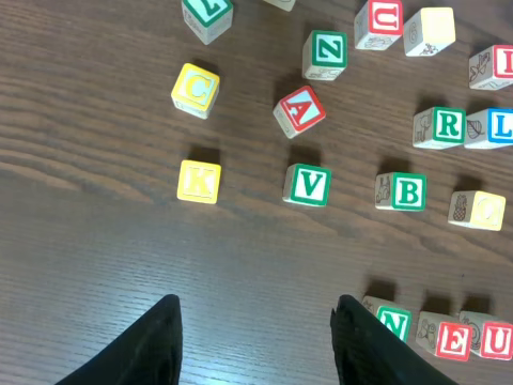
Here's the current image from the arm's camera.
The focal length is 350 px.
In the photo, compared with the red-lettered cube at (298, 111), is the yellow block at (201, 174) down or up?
down

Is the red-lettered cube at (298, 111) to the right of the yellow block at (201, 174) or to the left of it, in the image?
right

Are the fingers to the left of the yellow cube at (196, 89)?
no

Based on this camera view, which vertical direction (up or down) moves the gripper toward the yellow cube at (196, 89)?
up

